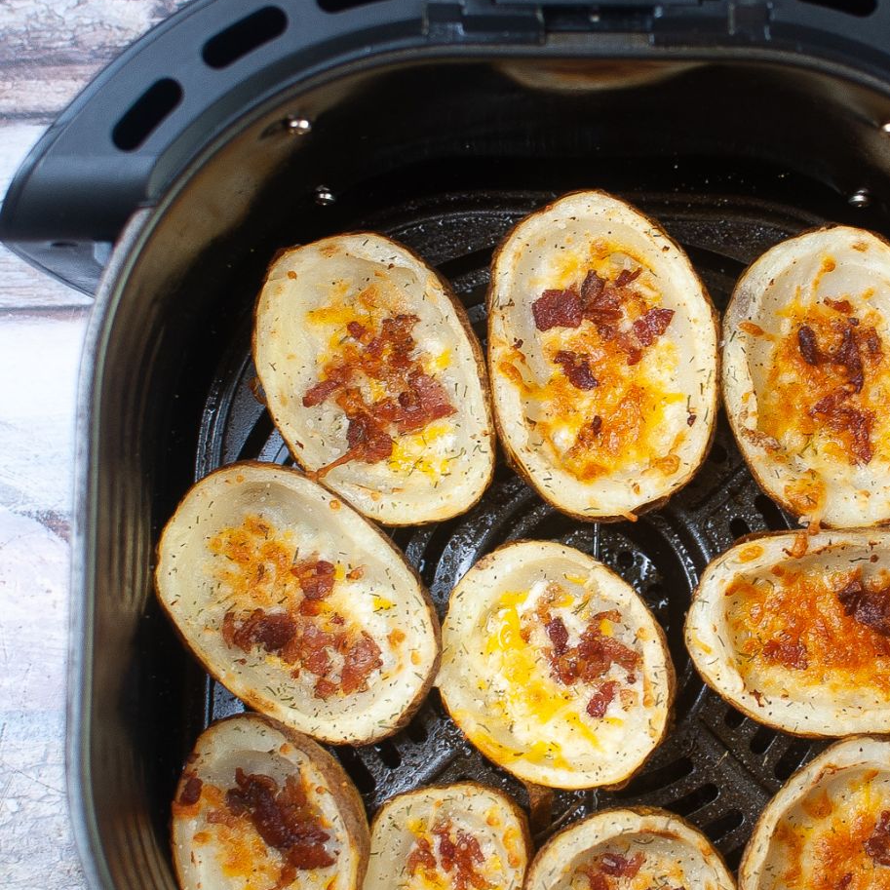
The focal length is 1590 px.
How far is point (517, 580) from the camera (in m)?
0.41
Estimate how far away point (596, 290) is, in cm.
40.2
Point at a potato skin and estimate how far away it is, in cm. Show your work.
Position in the image: (496, 389)
Edge pixels: (571, 192), (615, 522)
Apparent span = sqrt((615 - 571)**2 + (522 - 192)**2) = 333 px
Real span ~ 8.4 cm
Distance from the camera = focal length * real span / apparent span = 1590 * 8.4 / 333 = 40.1 cm
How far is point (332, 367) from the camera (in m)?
0.41
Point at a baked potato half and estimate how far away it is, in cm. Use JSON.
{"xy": [854, 631], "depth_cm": 40.5}
